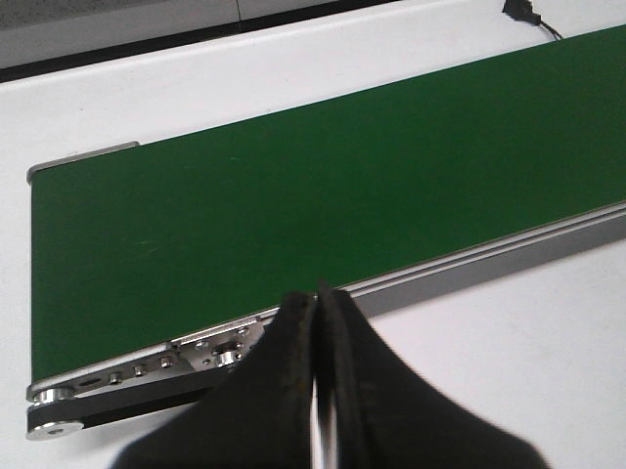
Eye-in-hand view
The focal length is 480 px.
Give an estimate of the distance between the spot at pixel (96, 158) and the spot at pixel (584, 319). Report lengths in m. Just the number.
0.365
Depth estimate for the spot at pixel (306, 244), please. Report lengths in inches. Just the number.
11.9
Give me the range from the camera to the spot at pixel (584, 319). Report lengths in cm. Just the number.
34.4
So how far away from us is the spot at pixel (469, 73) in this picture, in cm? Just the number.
37.7
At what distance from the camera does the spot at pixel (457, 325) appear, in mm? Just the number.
345
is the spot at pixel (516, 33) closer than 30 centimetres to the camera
No
